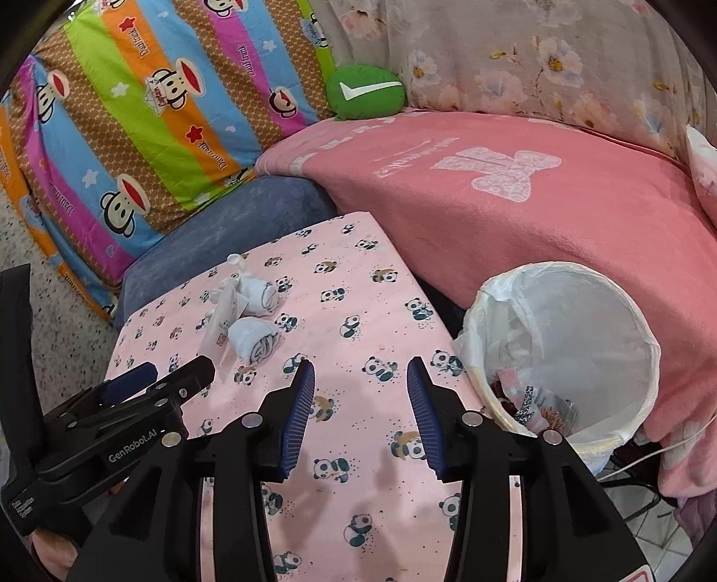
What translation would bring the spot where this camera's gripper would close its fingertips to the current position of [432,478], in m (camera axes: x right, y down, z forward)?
(0.059, 0.111, 0.063)

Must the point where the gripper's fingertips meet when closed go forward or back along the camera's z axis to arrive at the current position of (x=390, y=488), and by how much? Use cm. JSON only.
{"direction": "forward", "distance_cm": 6.6}

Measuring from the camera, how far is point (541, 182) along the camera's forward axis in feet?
1.253

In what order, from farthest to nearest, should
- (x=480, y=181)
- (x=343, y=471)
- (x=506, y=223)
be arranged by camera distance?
(x=480, y=181)
(x=506, y=223)
(x=343, y=471)

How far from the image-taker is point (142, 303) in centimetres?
55.9

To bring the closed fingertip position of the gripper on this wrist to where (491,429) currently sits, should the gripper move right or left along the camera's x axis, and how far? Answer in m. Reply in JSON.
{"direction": "right", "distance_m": 0.039}

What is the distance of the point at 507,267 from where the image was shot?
15.44 inches

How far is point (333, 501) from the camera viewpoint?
197mm

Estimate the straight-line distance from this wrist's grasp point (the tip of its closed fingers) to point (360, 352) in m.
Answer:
0.173

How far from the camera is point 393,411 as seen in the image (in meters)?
0.245

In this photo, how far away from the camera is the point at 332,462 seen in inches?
8.82

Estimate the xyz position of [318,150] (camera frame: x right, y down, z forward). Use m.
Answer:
(-0.131, -0.477, 0.779)

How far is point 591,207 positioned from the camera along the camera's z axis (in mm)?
309

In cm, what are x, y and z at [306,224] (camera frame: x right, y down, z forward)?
(-16.2, -23.2, 80.2)

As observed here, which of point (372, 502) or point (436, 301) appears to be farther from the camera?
point (436, 301)

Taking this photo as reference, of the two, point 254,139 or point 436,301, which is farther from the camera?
point 254,139

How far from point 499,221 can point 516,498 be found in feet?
1.171

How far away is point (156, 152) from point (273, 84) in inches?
20.43

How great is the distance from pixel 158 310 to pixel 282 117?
0.884 m

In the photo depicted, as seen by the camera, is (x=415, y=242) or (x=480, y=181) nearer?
(x=480, y=181)

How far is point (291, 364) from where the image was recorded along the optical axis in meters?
0.313

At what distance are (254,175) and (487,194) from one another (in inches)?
37.30

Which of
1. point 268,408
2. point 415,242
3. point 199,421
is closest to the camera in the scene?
point 268,408

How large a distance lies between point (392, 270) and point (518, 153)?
426 millimetres

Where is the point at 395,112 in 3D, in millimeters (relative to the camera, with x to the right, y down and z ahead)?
(152, -829, 1011)

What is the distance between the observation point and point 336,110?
1036 mm

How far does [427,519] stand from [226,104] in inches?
46.35
